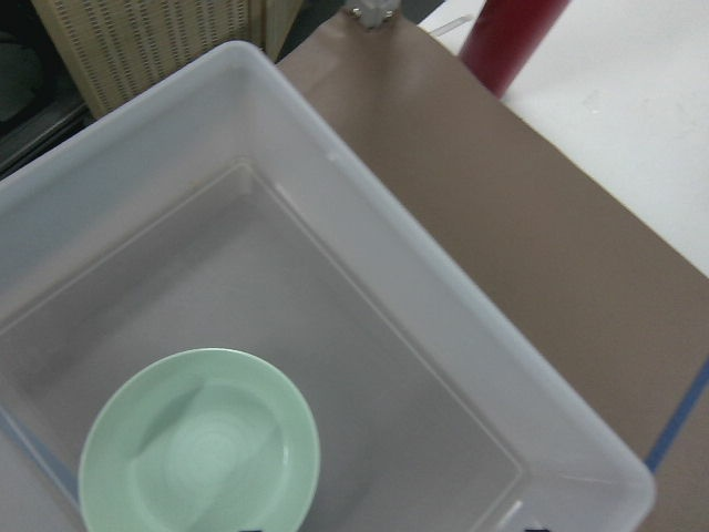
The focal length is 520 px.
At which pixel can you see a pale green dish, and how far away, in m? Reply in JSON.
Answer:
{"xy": [198, 448], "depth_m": 0.310}

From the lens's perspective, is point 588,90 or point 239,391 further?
point 588,90

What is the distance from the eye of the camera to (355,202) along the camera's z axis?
0.966 feet

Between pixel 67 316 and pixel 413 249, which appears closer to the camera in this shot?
pixel 413 249

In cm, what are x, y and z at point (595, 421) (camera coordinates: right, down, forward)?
(11.8, 7.5, 25.4)

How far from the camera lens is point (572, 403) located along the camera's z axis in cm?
25.6

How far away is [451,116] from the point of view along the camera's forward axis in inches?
16.08

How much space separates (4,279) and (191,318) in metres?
0.105

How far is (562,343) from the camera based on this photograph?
36.8cm

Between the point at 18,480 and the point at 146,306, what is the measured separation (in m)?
0.119

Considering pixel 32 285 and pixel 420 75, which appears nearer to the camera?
pixel 32 285

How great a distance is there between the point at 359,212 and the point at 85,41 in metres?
0.851

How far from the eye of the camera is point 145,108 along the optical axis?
0.266 m

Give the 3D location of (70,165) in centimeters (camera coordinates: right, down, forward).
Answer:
(-14.2, -5.2, 25.8)

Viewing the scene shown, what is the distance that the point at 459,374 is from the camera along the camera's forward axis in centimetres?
34.1

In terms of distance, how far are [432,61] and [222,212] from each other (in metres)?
0.213

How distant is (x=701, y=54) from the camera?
0.588 meters

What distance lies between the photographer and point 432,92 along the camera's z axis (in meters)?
0.412

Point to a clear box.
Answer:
[443, 321]
